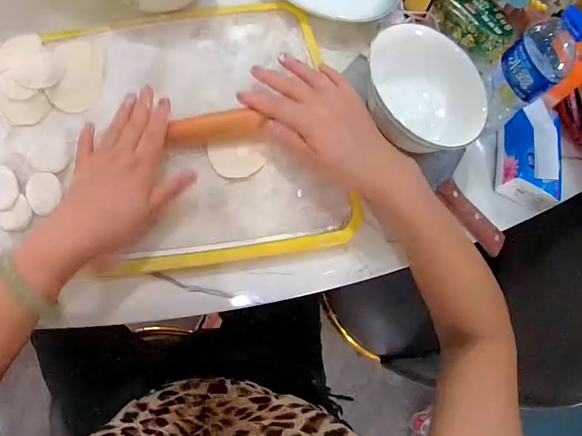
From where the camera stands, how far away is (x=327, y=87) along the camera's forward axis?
1.187 feet

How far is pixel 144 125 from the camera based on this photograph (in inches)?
12.90

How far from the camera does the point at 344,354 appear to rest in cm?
107.3

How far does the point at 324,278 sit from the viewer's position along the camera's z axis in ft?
1.287

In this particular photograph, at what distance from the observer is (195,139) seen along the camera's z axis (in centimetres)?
34.6

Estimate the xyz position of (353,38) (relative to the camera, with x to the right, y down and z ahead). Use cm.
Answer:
(9.4, -22.6, 45.4)

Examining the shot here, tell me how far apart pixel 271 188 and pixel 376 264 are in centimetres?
14.5

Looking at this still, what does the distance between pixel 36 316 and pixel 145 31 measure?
333 millimetres

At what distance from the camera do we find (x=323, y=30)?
1.422 ft

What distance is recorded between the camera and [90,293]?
1.085ft

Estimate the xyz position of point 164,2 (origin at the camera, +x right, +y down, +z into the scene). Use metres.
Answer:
(-0.128, -0.237, 0.349)

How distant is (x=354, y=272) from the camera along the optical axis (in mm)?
401

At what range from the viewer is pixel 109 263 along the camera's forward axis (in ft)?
1.085

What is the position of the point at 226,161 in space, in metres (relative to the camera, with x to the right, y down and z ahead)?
(-0.064, -0.057, 0.370)

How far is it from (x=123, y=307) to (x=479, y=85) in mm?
490
